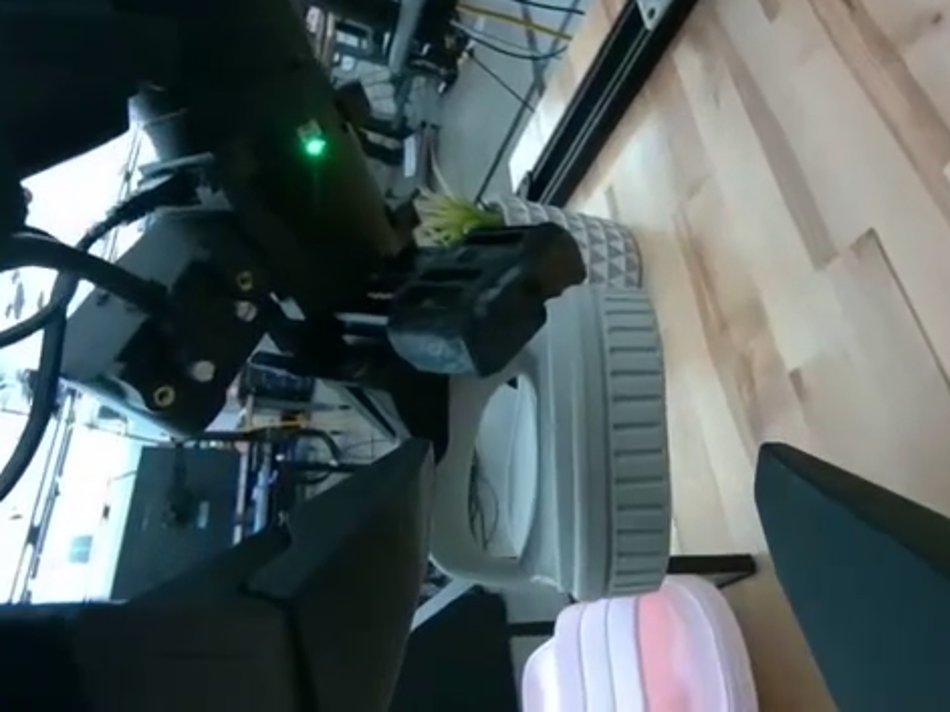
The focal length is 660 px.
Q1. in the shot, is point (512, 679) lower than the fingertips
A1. Yes.

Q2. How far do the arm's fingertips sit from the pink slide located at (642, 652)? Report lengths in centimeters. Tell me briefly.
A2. Something like 29.1 cm.

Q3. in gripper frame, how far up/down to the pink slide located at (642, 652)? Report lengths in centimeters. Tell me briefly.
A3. Move 22.0 cm down.

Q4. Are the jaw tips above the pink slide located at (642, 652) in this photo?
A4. Yes.

